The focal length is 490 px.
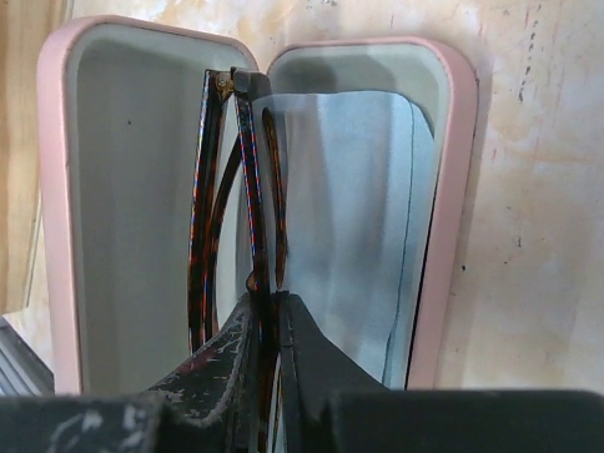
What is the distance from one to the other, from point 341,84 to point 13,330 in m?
0.551

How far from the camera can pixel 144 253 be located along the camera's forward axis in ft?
0.452

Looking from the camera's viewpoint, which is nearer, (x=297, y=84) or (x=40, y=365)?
(x=297, y=84)

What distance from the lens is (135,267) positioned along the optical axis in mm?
136

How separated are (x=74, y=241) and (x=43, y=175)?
0.059 ft

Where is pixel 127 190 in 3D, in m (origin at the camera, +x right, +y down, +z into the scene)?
(-0.046, -0.009, 0.127)

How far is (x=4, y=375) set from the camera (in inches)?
23.64

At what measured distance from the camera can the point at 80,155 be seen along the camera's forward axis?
0.111m

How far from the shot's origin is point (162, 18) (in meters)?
0.228

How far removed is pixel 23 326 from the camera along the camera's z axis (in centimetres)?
50.0

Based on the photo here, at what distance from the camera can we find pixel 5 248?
0.410 metres

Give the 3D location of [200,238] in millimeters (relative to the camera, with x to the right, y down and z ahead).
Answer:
(-29, 4, 137)

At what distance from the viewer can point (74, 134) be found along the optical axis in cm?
10.9

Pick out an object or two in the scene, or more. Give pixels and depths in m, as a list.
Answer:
- thin brown-framed sunglasses (216, 207): 0.140 m
- open pink oblong case (58, 182): 0.112 m
- light blue cloth (345, 220): 0.161 m

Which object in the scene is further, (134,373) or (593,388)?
(134,373)

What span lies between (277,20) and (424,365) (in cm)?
12.5

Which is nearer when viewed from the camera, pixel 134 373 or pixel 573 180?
pixel 573 180

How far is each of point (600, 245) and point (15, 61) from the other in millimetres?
335
